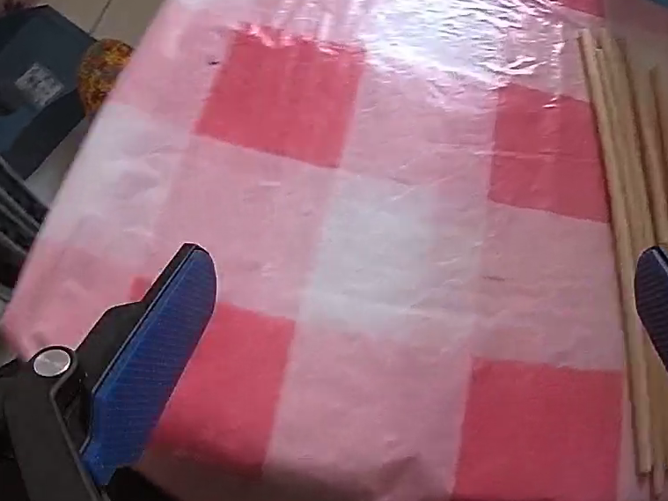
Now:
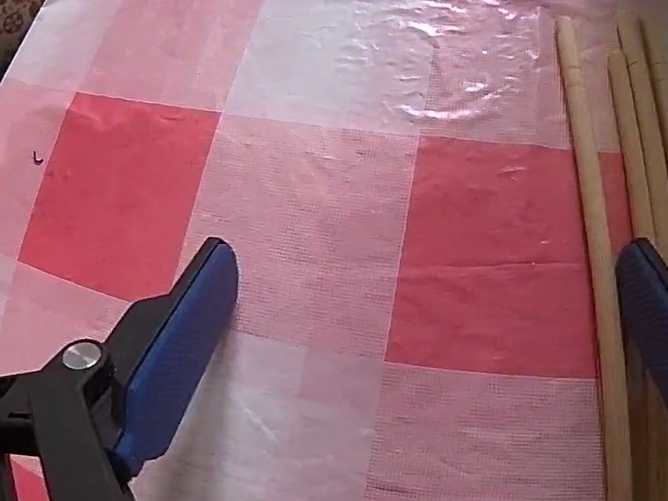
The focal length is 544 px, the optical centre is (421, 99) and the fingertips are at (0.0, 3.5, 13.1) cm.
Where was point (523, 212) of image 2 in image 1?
[560, 129]
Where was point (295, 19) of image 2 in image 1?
[410, 2]
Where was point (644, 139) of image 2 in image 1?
[622, 104]
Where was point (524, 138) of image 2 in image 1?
[557, 90]
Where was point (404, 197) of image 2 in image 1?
[492, 112]
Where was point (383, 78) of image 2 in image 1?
[472, 46]
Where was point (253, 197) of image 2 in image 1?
[397, 102]
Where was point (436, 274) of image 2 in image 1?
[514, 155]
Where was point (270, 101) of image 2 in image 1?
[401, 48]
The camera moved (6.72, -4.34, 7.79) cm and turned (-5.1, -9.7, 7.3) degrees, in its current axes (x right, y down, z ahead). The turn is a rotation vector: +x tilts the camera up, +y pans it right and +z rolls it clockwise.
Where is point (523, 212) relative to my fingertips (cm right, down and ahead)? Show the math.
In image 1: (560, 129)
Lens distortion: small
Corrected for the turn = (560, 129) rotated by (5.1, 9.7, -7.3) degrees = (663, 56)
Disparity in y = 56 - 212 = -156 px
Pixels from centre = 56 - 99 = -43 px
Depth = (focal length * move down - pixels from centre * move ahead) / disparity = (544 * (-4.34) - (-43) * 7.79) / (-156) = (-2360.96 - (-334.97)) / (-156) = -2025.99 / (-156) = 13.0 cm
Right of the camera = (x - centre x) * depth / focal length = (523 - 421) * 13.0 / 544 = 2.4 cm
Down from the camera = (y - centre y) * depth / focal length = (212 - 99) * 13.0 / 544 = 2.7 cm
From the fingertips = (right, down, depth) - fingertips = (2.4, 2.7, 13.0) - (0.0, 3.5, 13.1) = (2.4, -0.8, -0.1) cm
Would closing now pinch that exact spot? maybe
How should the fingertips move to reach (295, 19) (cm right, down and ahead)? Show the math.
In image 1: (410, 2)
Lens distortion: small
Corrected for the turn = (410, 2) rotated by (5.1, 9.7, -7.3) degrees = (487, -54)
Disparity in x = 487 - 295 = 192 px
Pixels from centre = 487 - 421 = 66 px
Depth = (focal length * move right - pixels from centre * move ahead) / disparity = (544 * 6.72 - 66 * 7.79) / 192 = (3655.68 - 514.14) / 192 = 3141.54 / 192 = 16.4 cm
Right of the camera = (x - centre x) * depth / focal length = (295 - 421) * 16.4 / 544 = -3.8 cm
Down from the camera = (y - centre y) * depth / focal length = (19 - 99) * 16.4 / 544 = -2.4 cm
From the fingertips = (right, down, depth) - fingertips = (-3.8, -2.4, 16.4) - (0.0, 3.5, 13.1) = (-3.8, -5.9, 3.3) cm
Would closing now pinch that exact spot? no
